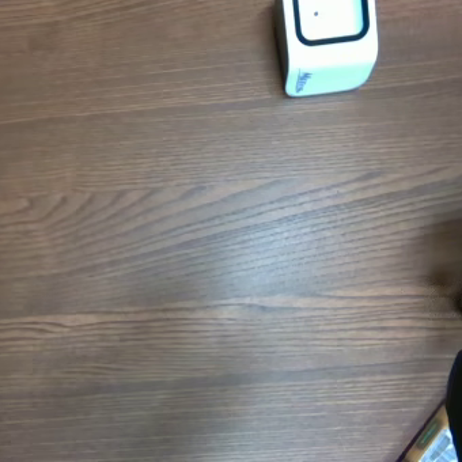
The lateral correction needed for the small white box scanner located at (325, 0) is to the right.
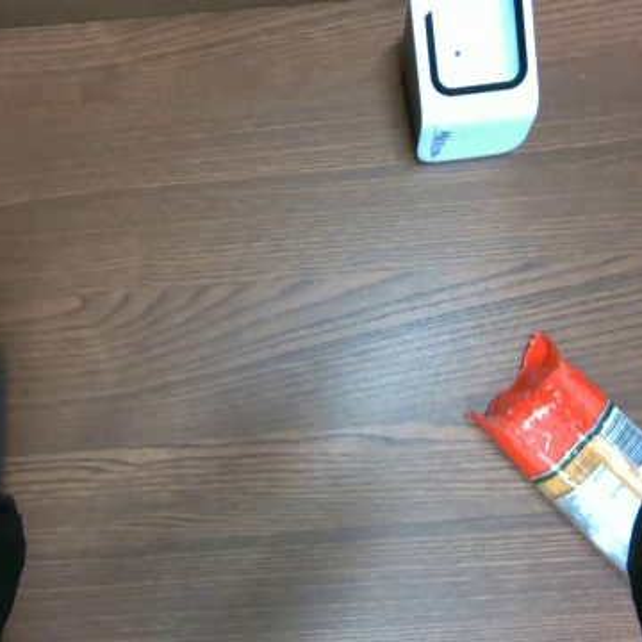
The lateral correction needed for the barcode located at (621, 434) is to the right.
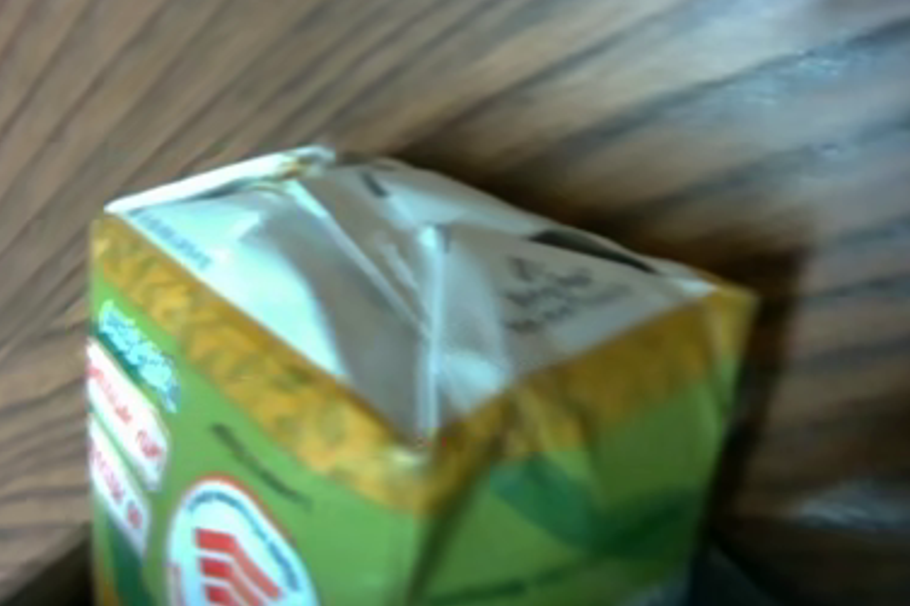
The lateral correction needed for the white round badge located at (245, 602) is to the left.
